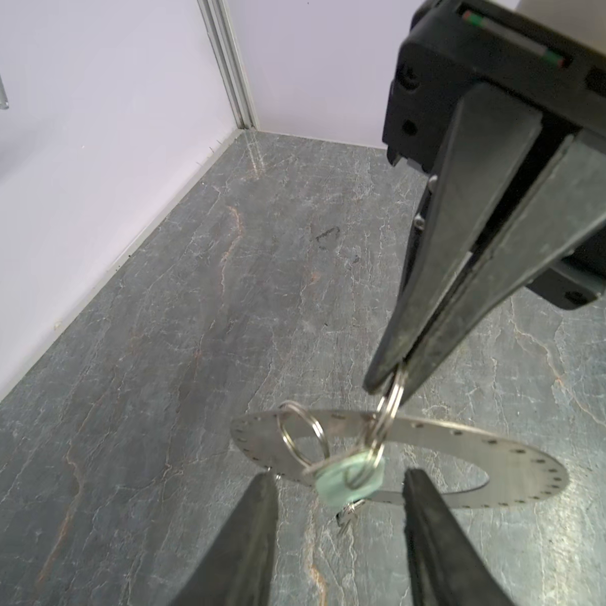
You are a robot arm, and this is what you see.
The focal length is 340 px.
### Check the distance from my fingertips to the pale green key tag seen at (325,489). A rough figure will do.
The Euclidean distance from the gripper fingertips to the pale green key tag seen at (325,489) is 0.01 meters.

